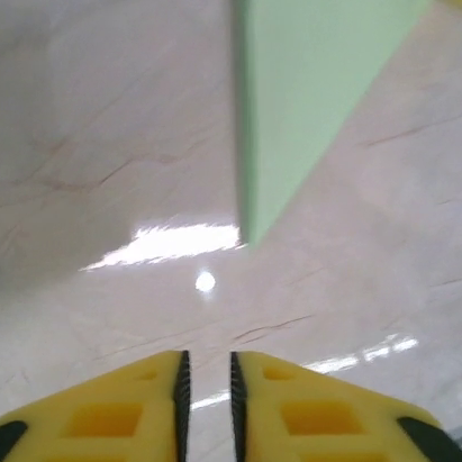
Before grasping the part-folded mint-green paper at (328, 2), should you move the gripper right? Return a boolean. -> True
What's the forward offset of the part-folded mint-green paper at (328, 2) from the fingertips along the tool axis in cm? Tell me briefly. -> Approximately 6.8cm.
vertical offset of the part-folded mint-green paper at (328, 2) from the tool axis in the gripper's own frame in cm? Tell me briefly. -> It's 7.0cm up.
